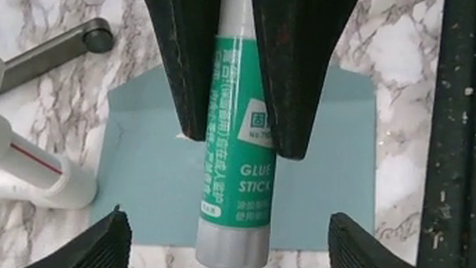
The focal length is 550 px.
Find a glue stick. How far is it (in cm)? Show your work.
Pixel: (240, 156)
Edges: (208, 124), (270, 128)
Apparent size = √((270 - 208)² + (128 - 124)²) = 62 px
Physical size ≈ 1.6 cm
Distance = focal length · physical size / apparent size = 550 · 1.6 / 62 = 14.2 cm
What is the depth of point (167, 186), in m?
0.418
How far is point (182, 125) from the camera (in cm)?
14.3
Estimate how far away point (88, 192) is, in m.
0.416
